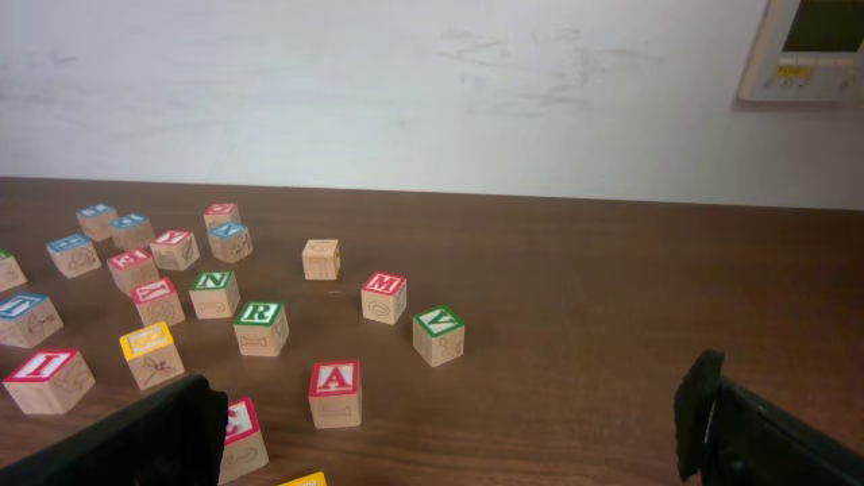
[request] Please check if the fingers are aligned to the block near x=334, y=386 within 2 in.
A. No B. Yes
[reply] A.
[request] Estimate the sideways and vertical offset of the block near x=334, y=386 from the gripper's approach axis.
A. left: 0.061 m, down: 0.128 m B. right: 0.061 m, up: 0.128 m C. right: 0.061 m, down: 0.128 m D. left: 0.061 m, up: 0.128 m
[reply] A.
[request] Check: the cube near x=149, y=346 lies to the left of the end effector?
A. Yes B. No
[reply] A.
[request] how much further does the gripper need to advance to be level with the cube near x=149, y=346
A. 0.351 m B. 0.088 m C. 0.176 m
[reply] C.
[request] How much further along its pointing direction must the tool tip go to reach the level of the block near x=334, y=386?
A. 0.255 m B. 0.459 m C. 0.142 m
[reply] C.
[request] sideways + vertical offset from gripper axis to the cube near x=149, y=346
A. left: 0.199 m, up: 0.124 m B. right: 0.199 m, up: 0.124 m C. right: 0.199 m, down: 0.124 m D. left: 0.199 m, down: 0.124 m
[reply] D.
